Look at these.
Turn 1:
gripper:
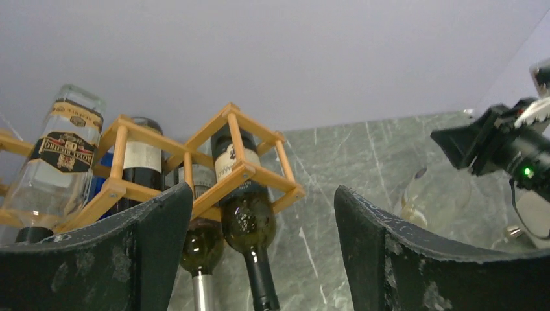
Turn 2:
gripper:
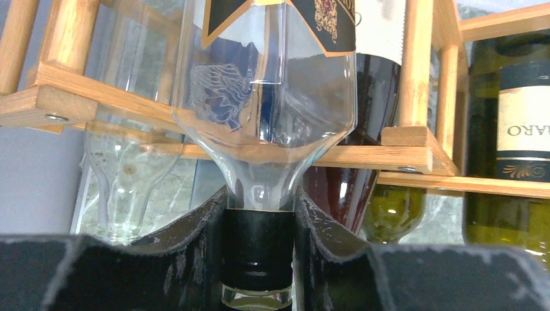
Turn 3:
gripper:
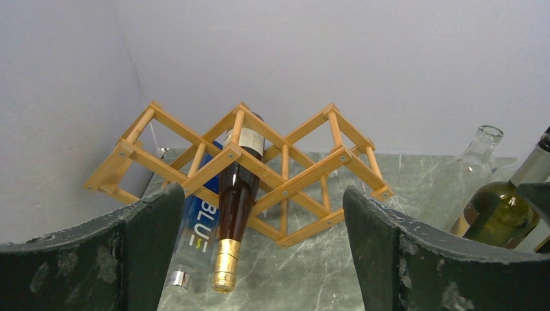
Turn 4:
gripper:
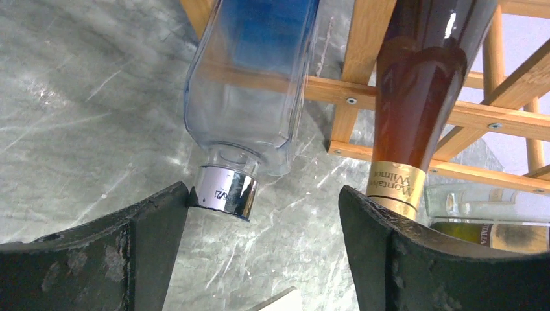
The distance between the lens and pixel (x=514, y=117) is 7.5 inches.
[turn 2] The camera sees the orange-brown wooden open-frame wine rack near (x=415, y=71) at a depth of 5.1 inches.
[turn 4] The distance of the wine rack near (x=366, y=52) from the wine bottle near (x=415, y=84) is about 1.5 inches.
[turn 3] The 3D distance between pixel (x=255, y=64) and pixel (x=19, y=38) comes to 15.5 inches.
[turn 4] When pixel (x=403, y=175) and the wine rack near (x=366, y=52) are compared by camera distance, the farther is the wine rack near (x=366, y=52).
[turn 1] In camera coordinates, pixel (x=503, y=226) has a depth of 22.8 inches.
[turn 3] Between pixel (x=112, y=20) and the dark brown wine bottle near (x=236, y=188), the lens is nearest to the dark brown wine bottle near (x=236, y=188).
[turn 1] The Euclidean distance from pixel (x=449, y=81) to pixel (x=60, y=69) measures 35.3 inches.
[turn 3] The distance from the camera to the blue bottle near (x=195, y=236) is 17.2 inches.
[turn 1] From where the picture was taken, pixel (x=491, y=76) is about 30.3 inches away.
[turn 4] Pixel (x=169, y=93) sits 8.2 inches from the camera.
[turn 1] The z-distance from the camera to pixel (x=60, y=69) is 19.9 inches.
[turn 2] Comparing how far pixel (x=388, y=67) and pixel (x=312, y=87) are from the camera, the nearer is pixel (x=312, y=87).
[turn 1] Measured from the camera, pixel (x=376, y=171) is 26.0 inches away.
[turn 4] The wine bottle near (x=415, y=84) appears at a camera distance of 6.0 inches.
